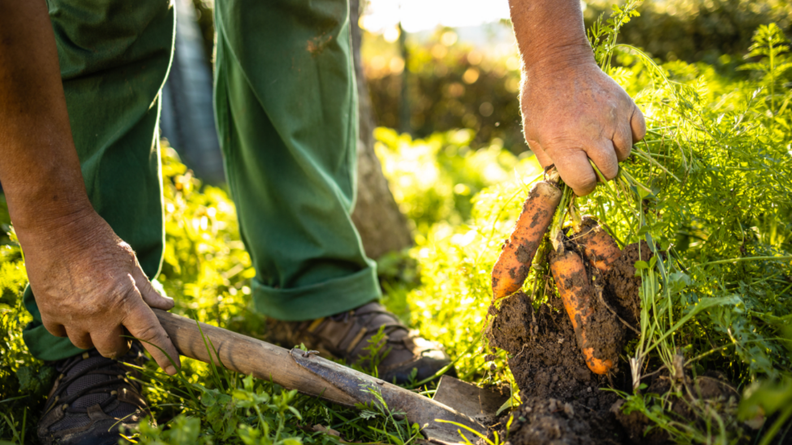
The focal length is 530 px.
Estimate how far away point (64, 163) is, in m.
0.45
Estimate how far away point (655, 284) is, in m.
0.43
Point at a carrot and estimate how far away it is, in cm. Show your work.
Pixel: (576, 302)
Opposite edges: (564, 252), (597, 372)
Size in the image = sqrt((597 - 564)^2 + (372 - 252)^2) = 124 px
True size: about 10.6 cm
Distance = focal length * true size / size in the image = 530 * 10.6 / 124 = 45.3 cm
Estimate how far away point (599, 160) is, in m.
0.44
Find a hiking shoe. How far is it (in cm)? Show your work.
Pixel: (358, 341)
Opposite edges: (268, 320), (455, 371)
Size in the image = sqrt((455 - 268)^2 + (371 - 320)^2) = 194 px
True size: about 23.4 cm
Distance = focal length * true size / size in the image = 530 * 23.4 / 194 = 63.9 cm
